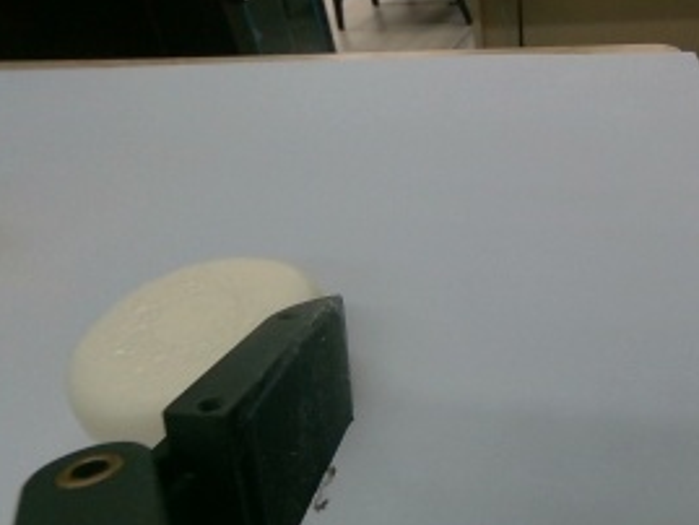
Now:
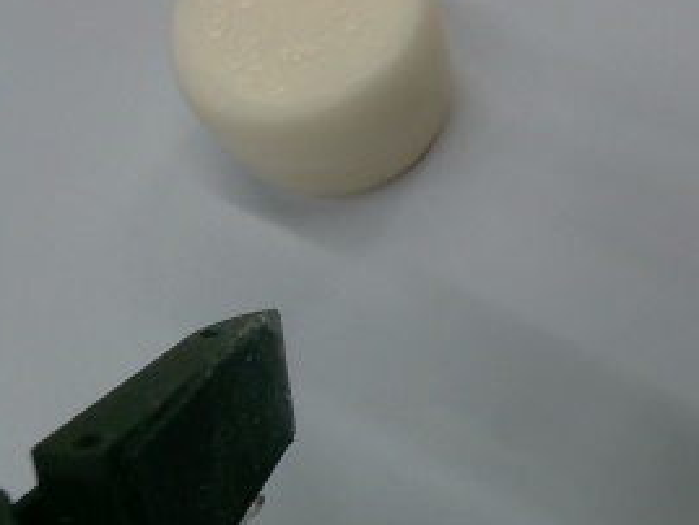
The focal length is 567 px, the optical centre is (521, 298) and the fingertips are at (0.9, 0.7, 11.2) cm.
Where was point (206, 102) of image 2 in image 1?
[99, 410]
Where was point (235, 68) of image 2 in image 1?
[137, 373]
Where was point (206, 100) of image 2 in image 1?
[100, 407]
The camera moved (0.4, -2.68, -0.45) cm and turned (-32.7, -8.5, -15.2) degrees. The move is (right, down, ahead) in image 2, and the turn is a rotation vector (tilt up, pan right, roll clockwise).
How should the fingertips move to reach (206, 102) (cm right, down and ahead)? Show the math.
Match in image 1: (99, 410)
Lens distortion: small
With the camera's turn undone = (99, 410) rotated by (32.7, 8.5, 15.2) degrees = (211, -27)
Disparity in y = -27 - 102 = -129 px
Pixels from centre = -27 - 298 = -325 px
Depth = (focal length · move down - pixels from centre · move ahead) / disparity = (567 · (-2.68) - (-325) · (-0.45)) / (-129) = (-1519.56 - 146.25) / (-129) = -1665.81 / (-129) = 12.9 cm
Right of the camera = (x - centre x) · depth / focal length = (206 - 521) · 12.9 / 567 = -7.2 cm
Down from the camera = (y - centre y) · depth / focal length = (102 - 298) · 12.9 / 567 = -4.5 cm
Offset = (right, down, depth) - fingertips = (-7.2, -4.5, 12.9) - (0.9, 0.7, 11.2) = (-8.1, -5.2, 1.7) cm
Is that point where the fingertips would close? no
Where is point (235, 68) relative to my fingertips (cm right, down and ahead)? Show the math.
Match in image 1: (137, 373)
Lens distortion: small
With the camera's turn undone = (137, 373) rotated by (32.7, 8.5, 15.2) degrees = (244, -61)
Disparity in y = -61 - 68 = -129 px
Pixels from centre = -61 - 298 = -359 px
Depth = (focal length · move down - pixels from centre · move ahead) / disparity = (567 · (-2.68) - (-359) · (-0.45)) / (-129) = (-1519.56 - 161.55) / (-129) = -1681.11 / (-129) = 13.0 cm
Right of the camera = (x - centre x) · depth / focal length = (235 - 521) · 13.0 / 567 = -6.6 cm
Down from the camera = (y - centre y) · depth / focal length = (68 - 298) · 13.0 / 567 = -5.3 cm
Offset = (right, down, depth) - fingertips = (-6.6, -5.3, 13.0) - (0.9, 0.7, 11.2) = (-7.5, -6.0, 1.8) cm
Is that point where the fingertips would close? no
